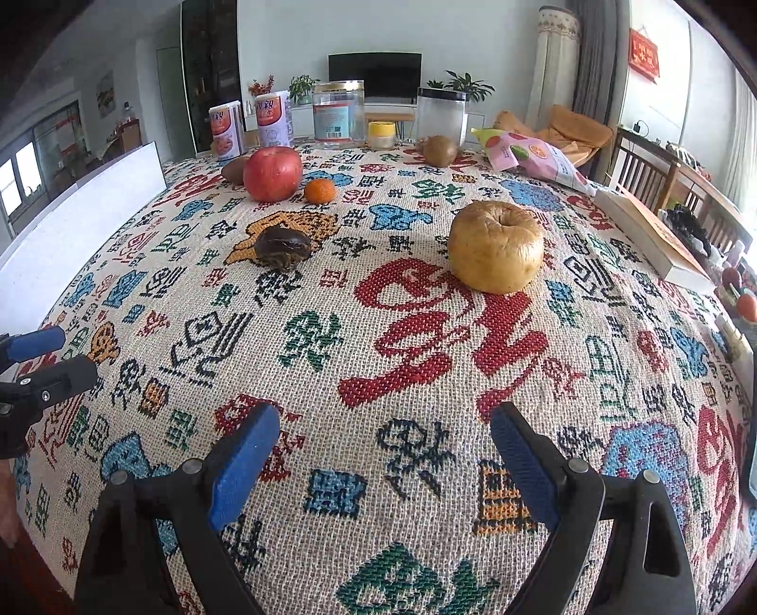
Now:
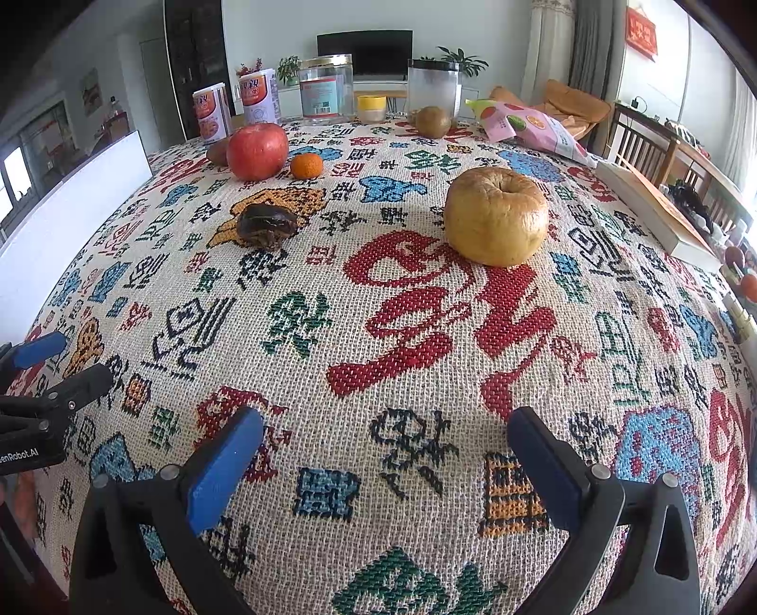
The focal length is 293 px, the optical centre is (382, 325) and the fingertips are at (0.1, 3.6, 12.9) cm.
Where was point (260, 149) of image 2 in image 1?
[276, 172]
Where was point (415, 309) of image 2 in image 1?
[419, 331]
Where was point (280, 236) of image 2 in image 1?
[295, 258]
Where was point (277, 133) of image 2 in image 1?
[292, 157]
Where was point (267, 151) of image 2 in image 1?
[283, 174]
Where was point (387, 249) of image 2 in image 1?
[395, 275]
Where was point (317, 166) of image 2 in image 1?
[329, 192]
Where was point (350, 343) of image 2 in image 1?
[360, 360]
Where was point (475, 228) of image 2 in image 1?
[476, 258]
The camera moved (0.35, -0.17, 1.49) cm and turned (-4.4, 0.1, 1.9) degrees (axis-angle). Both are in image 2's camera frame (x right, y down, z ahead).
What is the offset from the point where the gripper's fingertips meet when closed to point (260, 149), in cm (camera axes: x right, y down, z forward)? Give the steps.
In image 1: (276, 172)
Lens distortion: too large to triangulate
Depth by eye ≈ 22.2 cm
Right of the camera ≈ -11.5 cm
Down from the camera ≈ -16.6 cm
From the fingertips = (right, down, depth) - fingertips = (-11.5, -16.6, 22.2) - (0.1, 3.6, 12.9) = (-11.6, -20.2, 9.3) cm
Between the fingers? no
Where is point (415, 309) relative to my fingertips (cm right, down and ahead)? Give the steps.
In image 1: (419, 331)
Lens distortion: small
Corrected for the turn = (419, 331) rotated by (4.4, -0.1, -1.9) degrees = (418, 307)
Disparity in x = 418 - 415 = 3 px, too small to triangulate
Depth by eye ≈ 14.7 cm
Right of the camera = (x - centre x) × depth / focal length = (415 - 382) × 14.7 / 293 = 1.7 cm
Down from the camera = (y - centre y) × depth / focal length = (309 - 325) × 14.7 / 293 = -0.8 cm
From the fingertips = (right, down, depth) - fingertips = (1.7, -0.8, 14.7) - (0.1, 3.6, 12.9) = (1.6, -4.4, 1.8) cm
Between the fingers? no
